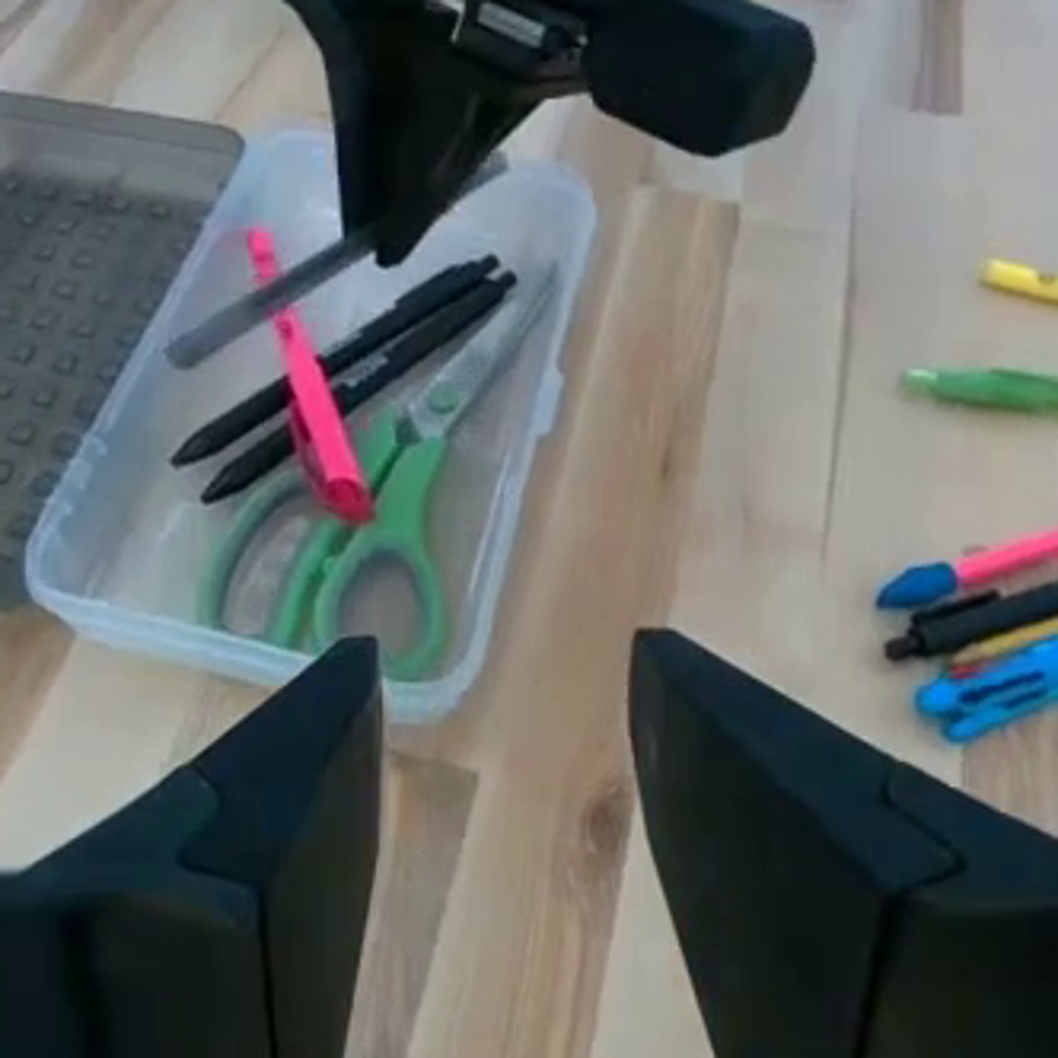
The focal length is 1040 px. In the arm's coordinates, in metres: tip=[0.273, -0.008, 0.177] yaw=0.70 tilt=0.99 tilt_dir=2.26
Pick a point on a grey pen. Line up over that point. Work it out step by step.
Grey pen: at (326, 266)
Where the gripper would land: (450, 1025)
Error right in the image ≈ -0.037 m
Error up in the image ≈ 0.196 m
Image right, in the arm's axes = (cos(yaw), sin(yaw)) = (cos(0.70), sin(0.70)) = (0.765, 0.644)
Image up, in the arm's axes = (-sin(yaw), cos(yaw)) = (-0.644, 0.765)
Move = error right × image right + error up × image up = -0.037 × (0.765, 0.644) + 0.196 × (-0.644, 0.765) = (-0.155, 0.126) m
Goal = tip + move = (0.273, -0.008) + (-0.155, 0.126) = (0.118, 0.118) m
Length of the move = √((-0.155)² + 0.126²) = 0.200 m
Already lined up (within 0.02 m)? 0.200 ≥ 0.02, so no
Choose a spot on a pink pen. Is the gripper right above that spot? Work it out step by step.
Pink pen: at (935, 578)
Where the gripper would land: (450, 1025)
Error right in the image ≈ 0.150 m
Error up in the image ≈ 0.121 m
Image right, in the arm's axes = (cos(yaw), sin(yaw)) = (cos(0.70), sin(0.70)) = (0.765, 0.644)
Image up, in the arm's axes = (-sin(yaw), cos(yaw)) = (-0.644, 0.765)
Move = error right × image right + error up × image up = 0.150 × (0.765, 0.644) + 0.121 × (-0.644, 0.765) = (0.037, 0.189) m
Goal = tip + move = (0.273, -0.008) + (0.037, 0.189) = (0.310, 0.181) m
Length of the move = √(0.037² + 0.189²) = 0.193 m
Lined up (within 0.02 m)? 0.193 ≥ 0.02, so no
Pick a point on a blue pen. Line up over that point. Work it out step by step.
Blue pen: at (1040, 673)
Where the gripper would land: (450, 1025)
Error right in the image ≈ 0.171 m
Error up in the image ≈ 0.088 m
Image right, in the arm's axes = (cos(yaw), sin(yaw)) = (cos(0.70), sin(0.70)) = (0.765, 0.644)
Image up, in the arm's axes = (-sin(yaw), cos(yaw)) = (-0.644, 0.765)
Move = error right × image right + error up × image up = 0.171 × (0.765, 0.644) + 0.088 × (-0.644, 0.765) = (0.074, 0.177) m
Goal = tip + move = (0.273, -0.008) + (0.074, 0.177) = (0.347, 0.169) m
Length of the move = √(0.074² + 0.177²) = 0.192 m
Already lined up (within 0.02 m)? 0.192 ≥ 0.02, so no
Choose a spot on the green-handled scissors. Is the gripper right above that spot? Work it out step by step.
Green-handled scissors: at (403, 444)
Where the gripper would land: (450, 1025)
Error right in the image ≈ -0.013 m
Error up in the image ≈ 0.173 m
Image right, in the arm's axes = (cos(yaw), sin(yaw)) = (cos(0.70), sin(0.70)) = (0.765, 0.644)
Image up, in the arm's axes = (-sin(yaw), cos(yaw)) = (-0.644, 0.765)
Move = error right × image right + error up × image up = -0.013 × (0.765, 0.644) + 0.173 × (-0.644, 0.765) = (-0.121, 0.124) m
Goal = tip + move = (0.273, -0.008) + (-0.121, 0.124) = (0.152, 0.116) m
Length of the move = √((-0.121)² + 0.124²) = 0.173 m
Lined up (within 0.02 m)? 0.173 ≥ 0.02, so no
